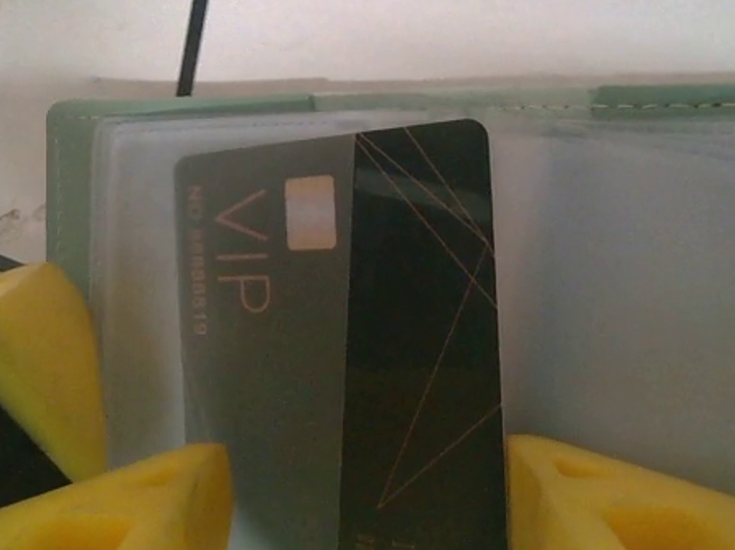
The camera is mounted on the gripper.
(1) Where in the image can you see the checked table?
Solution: Checked table not visible
(2) So how far away from us is the surface at <201, 326> in this picture, in centimetres? Round it.
Solution: 11 centimetres
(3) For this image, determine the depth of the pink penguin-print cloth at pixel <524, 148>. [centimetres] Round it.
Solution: Not in frame
(4) Give the pixel coordinates of a green holder.
Solution: <150, 106>
